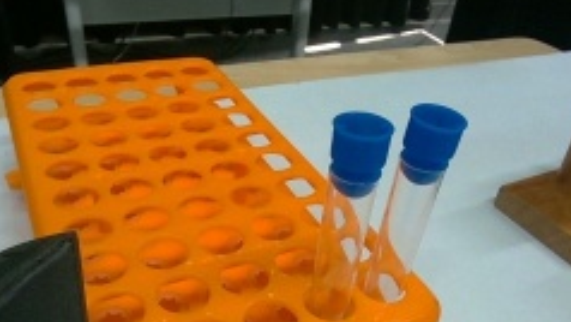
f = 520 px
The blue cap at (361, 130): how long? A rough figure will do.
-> 2 centimetres
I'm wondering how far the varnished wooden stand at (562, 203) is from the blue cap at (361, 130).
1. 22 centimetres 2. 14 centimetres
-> 1.
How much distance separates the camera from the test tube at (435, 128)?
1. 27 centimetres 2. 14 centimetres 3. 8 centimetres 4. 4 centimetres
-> 2.
